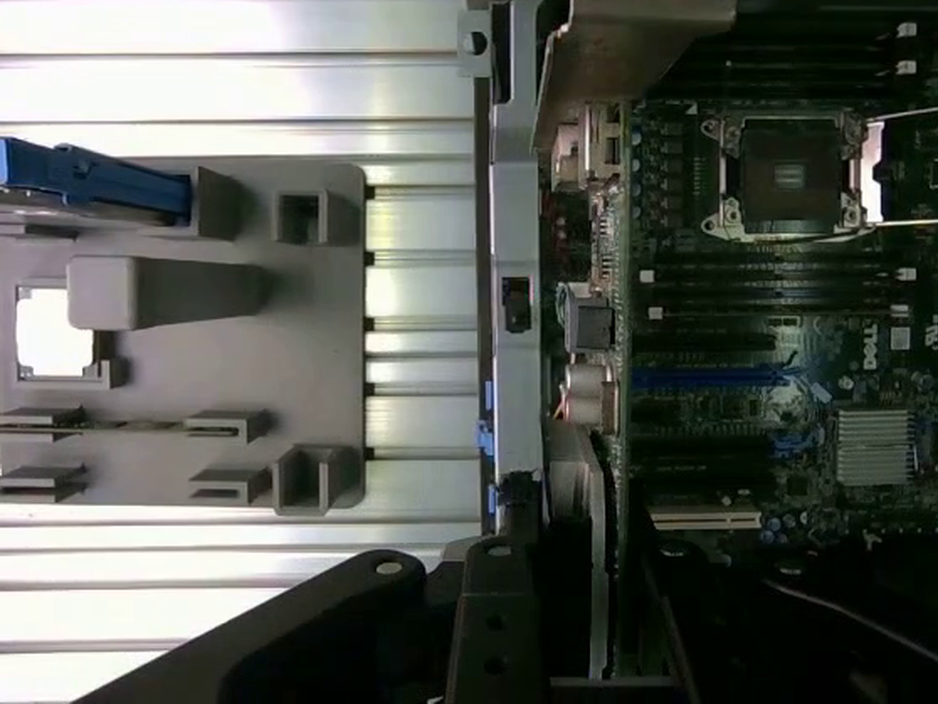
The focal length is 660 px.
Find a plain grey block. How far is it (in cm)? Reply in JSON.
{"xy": [118, 293], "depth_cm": 25.4}
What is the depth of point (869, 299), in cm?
38.3
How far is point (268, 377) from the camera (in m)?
0.398
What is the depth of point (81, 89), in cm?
39.5
